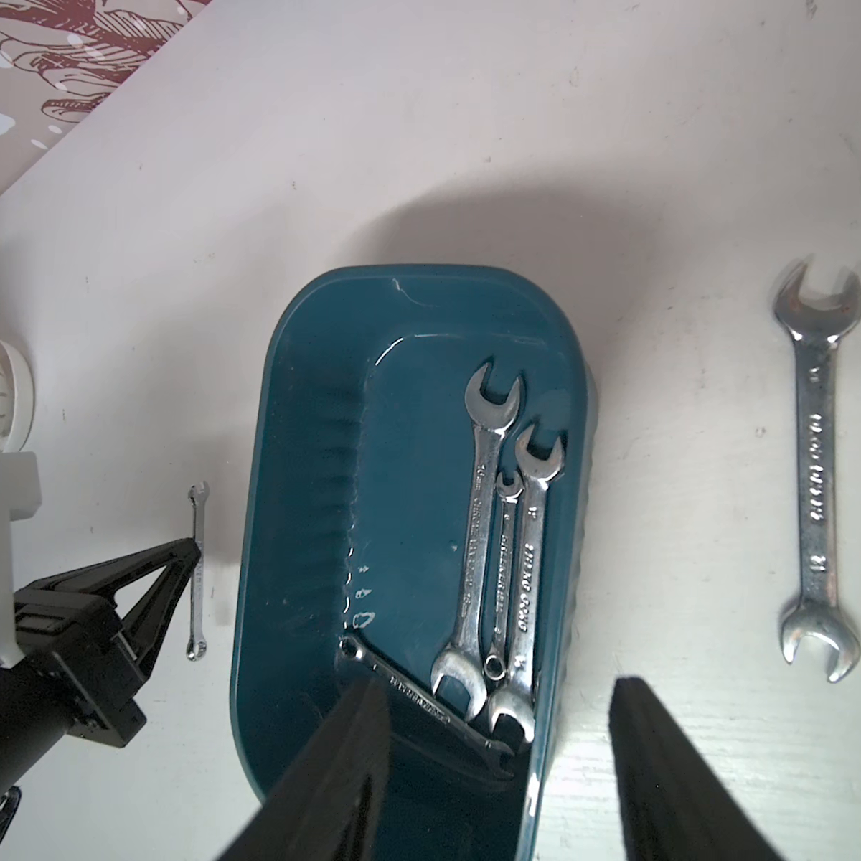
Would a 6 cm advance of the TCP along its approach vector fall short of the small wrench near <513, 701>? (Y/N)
Y
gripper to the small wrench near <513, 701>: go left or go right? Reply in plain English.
From the hand's current position, the small wrench near <513, 701> is to the right.
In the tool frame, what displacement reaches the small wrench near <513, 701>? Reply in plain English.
In gripper coordinates, the offset from the fingertips to the small wrench near <513, 701> is 1.0 cm to the right, 13.3 cm down and 9.6 cm forward.
